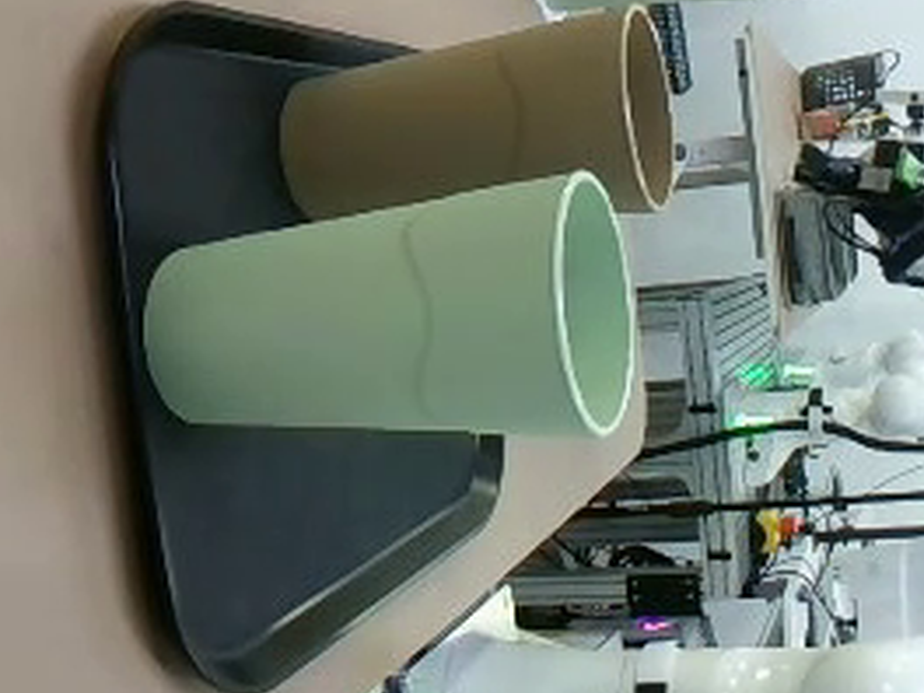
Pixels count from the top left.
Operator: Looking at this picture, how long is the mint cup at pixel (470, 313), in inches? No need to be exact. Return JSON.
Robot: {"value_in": 7}
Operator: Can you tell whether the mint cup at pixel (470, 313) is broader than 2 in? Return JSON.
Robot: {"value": true}
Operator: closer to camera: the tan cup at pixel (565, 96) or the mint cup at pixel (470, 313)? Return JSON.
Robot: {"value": "mint cup"}
